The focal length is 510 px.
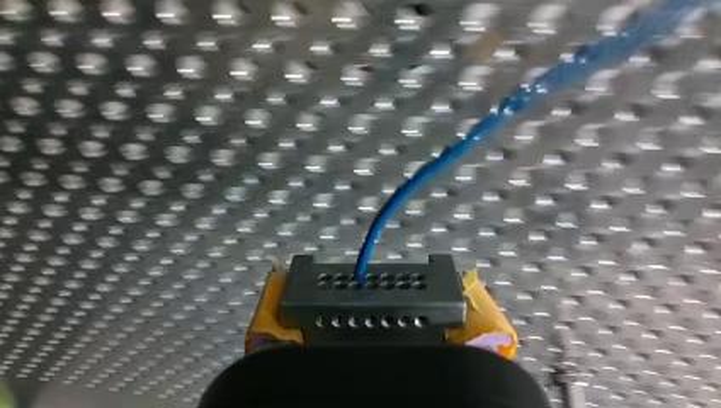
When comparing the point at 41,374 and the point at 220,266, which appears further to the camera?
the point at 41,374

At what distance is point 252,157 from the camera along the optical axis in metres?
0.21

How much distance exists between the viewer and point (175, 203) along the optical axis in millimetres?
235

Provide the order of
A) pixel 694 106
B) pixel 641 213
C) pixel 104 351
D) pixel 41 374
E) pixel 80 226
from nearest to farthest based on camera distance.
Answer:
pixel 694 106 → pixel 641 213 → pixel 80 226 → pixel 104 351 → pixel 41 374

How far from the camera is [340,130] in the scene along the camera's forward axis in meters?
0.19

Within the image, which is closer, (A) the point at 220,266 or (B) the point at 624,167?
(B) the point at 624,167

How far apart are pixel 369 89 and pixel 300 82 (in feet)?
0.08

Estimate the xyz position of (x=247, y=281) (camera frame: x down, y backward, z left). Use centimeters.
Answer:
(3.3, -26.8, 6.0)

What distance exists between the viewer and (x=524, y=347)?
0.27 metres

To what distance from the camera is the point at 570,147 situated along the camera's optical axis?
0.593 ft

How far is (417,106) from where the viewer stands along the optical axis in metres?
0.18

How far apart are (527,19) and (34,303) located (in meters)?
0.33

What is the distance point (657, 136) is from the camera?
0.17 meters

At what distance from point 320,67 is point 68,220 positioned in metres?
0.16

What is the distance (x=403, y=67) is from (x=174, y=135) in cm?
9.8

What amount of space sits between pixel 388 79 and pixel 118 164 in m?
0.13

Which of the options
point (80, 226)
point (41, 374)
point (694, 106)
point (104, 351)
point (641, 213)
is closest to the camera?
point (694, 106)

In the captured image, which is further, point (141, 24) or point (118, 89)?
point (118, 89)

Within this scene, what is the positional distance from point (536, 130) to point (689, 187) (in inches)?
2.38

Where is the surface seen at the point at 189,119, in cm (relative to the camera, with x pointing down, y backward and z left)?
(-3.8, -20.0, 6.8)

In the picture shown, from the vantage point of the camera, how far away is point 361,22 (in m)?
0.16

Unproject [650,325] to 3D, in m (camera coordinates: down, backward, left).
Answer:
(0.050, -0.239, -0.133)

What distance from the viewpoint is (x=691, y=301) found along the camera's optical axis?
0.732 ft
